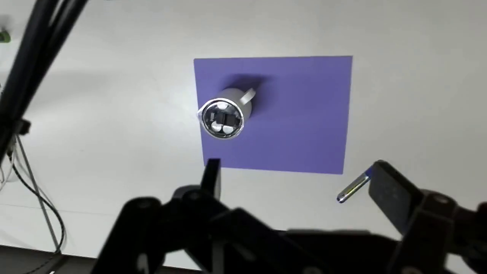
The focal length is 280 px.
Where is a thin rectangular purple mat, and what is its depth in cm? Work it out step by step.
Position in the image: (293, 121)
Endpoints: (273, 57), (274, 170)
Size in pixels = sqrt((274 - 273)^2 + (170 - 57)^2) = 113 px
True size: about 25.7 cm
Distance = focal length * true size / size in pixels = 280 * 25.7 / 113 = 63.7 cm
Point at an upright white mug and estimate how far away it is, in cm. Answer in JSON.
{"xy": [227, 114], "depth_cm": 53.7}
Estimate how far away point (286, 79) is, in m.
0.582
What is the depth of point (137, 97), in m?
0.658
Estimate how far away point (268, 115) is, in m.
0.617
